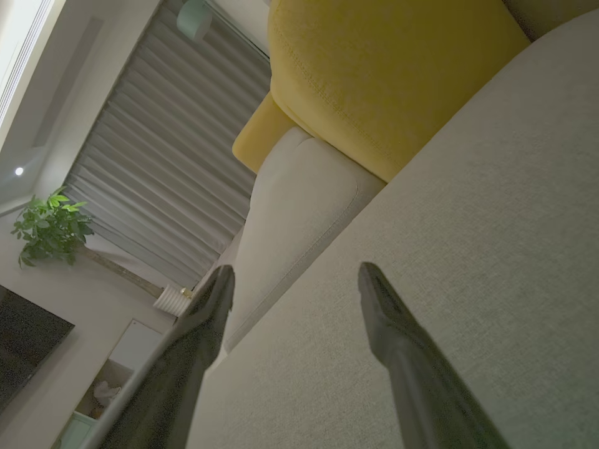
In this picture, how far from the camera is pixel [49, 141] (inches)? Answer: 139.7
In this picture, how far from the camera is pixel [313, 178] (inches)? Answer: 35.5
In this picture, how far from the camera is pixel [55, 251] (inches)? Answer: 122.9
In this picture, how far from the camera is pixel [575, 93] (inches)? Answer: 10.4
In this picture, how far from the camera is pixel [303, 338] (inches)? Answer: 13.6
